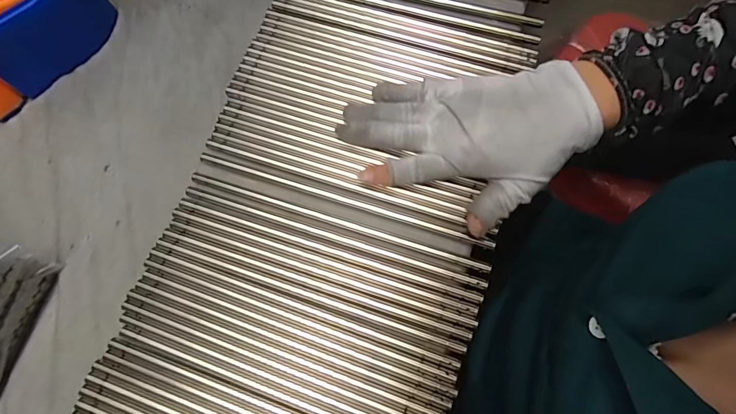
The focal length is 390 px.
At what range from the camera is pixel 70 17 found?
0.301m

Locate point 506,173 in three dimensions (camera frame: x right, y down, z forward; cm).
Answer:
(9.4, -2.3, 26.2)

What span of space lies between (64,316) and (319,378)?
7.38 inches

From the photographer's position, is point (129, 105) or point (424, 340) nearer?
point (424, 340)

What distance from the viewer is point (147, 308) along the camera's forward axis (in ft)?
0.889

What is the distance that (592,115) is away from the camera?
9.75 inches

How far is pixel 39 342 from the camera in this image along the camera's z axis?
0.886ft

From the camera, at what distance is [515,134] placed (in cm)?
25.6

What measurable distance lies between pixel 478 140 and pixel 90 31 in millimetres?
326

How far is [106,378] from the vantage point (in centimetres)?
25.9

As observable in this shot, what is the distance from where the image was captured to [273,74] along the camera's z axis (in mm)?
318

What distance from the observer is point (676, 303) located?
6.74 inches

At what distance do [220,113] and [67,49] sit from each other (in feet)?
0.448

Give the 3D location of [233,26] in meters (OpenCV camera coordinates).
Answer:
(-0.115, -0.155, 0.331)

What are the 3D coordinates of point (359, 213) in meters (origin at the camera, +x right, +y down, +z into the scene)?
(-0.007, 0.005, 0.287)

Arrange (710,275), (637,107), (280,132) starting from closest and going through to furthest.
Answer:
(710,275), (637,107), (280,132)

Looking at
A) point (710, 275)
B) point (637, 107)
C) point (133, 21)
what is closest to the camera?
point (710, 275)

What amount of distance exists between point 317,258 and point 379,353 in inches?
3.05

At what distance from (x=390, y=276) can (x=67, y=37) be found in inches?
12.49

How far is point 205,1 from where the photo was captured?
0.342m

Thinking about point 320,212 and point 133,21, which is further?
point 133,21

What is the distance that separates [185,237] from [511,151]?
239 mm

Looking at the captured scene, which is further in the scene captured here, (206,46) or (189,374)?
(206,46)
